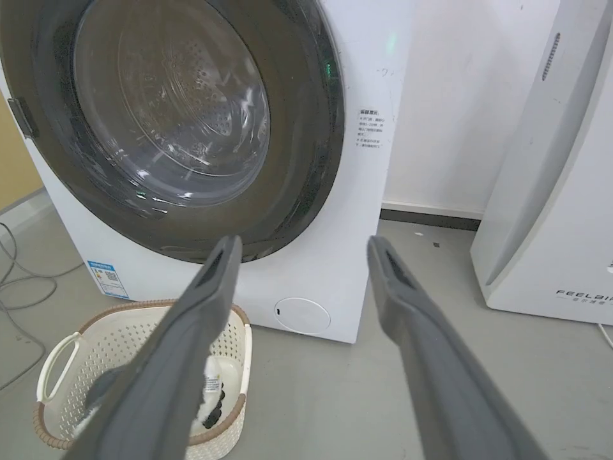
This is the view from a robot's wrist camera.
How far off is the surface at [181, 98] from whoever took this picture? No need to be exact.

It's roughly 0.46 m from the lens.

What depth would a depth sensor at the camera report for the surface at [273, 221]? No need to be exact.

Somewhere near 0.46 m.

I want to know how far the surface at [396, 225] is from the camera. No need to be exact.

It's roughly 1.04 m from the lens.

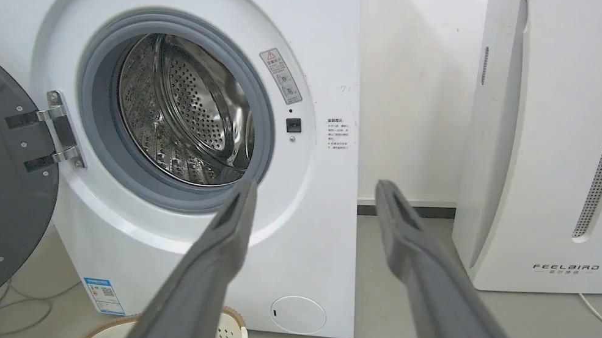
How far off is the surface at [344, 144] from whoever took this picture? No need to be exact.

It's roughly 0.44 m from the lens.

What depth would a depth sensor at the camera report for the surface at [520, 217]? No need to be exact.

Somewhere near 0.60 m.

I want to know how far the surface at [392, 296] is from the camera. No need to be exact.

It's roughly 0.74 m from the lens.

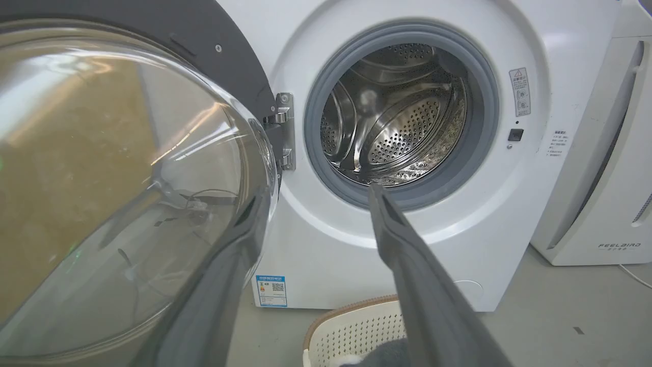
How far off is the surface at [493, 161] from whoever took this picture? No need to be exact.

It's roughly 0.45 m from the lens.

What depth would a depth sensor at the camera report for the surface at [514, 20]? No need to be exact.

Somewhere near 0.35 m.

I want to know how far the surface at [302, 60] is from the camera. No need to be exact.

It's roughly 0.40 m from the lens.

